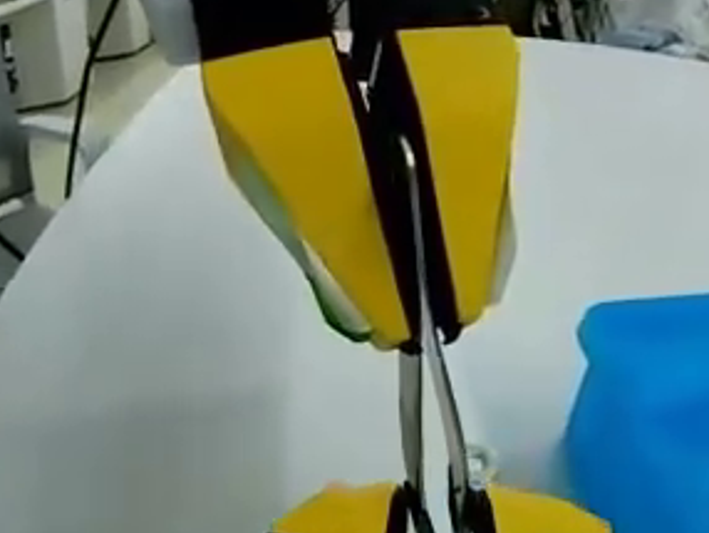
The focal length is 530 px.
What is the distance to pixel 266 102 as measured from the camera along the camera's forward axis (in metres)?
0.074

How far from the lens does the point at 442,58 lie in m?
0.078

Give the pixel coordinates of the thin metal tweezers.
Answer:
(425, 412)

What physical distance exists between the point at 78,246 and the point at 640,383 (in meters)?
0.286

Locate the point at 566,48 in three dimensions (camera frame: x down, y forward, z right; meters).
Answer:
(-0.315, 0.659, 0.294)

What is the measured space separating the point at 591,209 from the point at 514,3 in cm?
205.2

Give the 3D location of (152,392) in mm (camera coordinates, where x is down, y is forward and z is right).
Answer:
(49, 191, -80)

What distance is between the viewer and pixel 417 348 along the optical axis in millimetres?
76

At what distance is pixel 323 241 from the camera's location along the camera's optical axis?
0.072 metres

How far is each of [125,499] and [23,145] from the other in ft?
3.319

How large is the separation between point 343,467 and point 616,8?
8.209 ft

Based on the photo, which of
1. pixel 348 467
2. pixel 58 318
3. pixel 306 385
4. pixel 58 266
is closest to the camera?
pixel 348 467

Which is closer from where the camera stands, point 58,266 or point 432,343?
point 432,343

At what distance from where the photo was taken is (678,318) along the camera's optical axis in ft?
0.469

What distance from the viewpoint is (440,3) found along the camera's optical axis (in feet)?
0.266

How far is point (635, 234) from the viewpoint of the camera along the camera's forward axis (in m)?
0.271

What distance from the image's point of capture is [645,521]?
10.6 cm

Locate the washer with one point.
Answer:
[477, 459]

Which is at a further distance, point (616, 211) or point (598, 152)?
point (598, 152)
